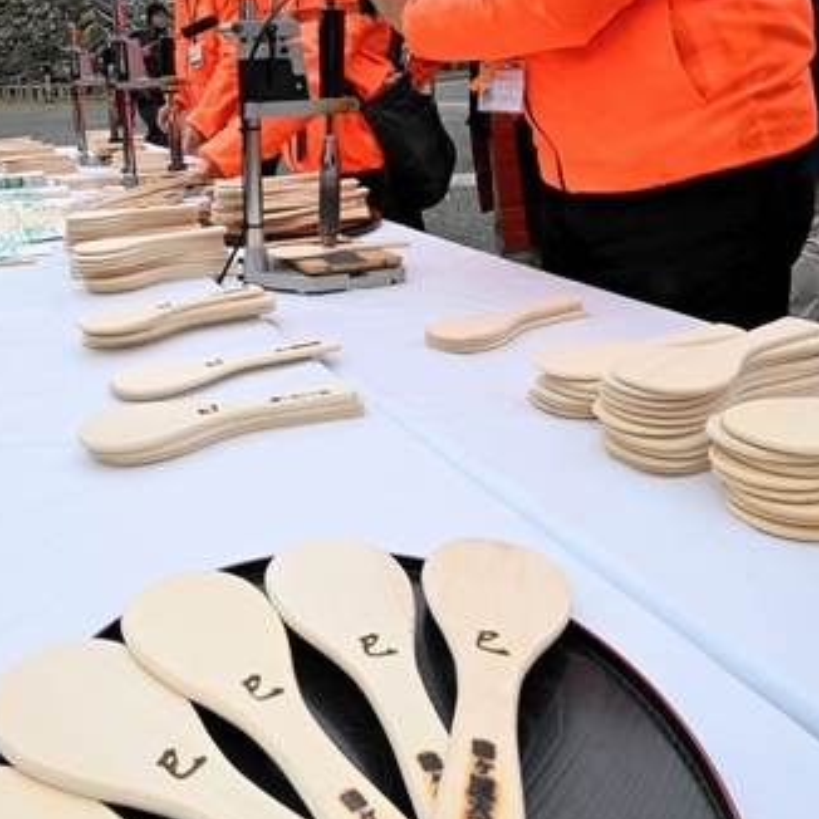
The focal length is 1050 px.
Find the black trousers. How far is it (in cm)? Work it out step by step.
Location: (689, 239)
Opposite edges: (541, 249), (807, 232)
Apparent size = √((807 − 541)² + (249 − 232)²) = 267 px
Actual size ≈ 34.5 cm
Distance = focal length × actual size / apparent size = 1050 × 34.5 / 267 = 135.7 cm
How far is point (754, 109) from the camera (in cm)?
124.0
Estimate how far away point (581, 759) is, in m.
0.610
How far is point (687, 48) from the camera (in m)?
1.236
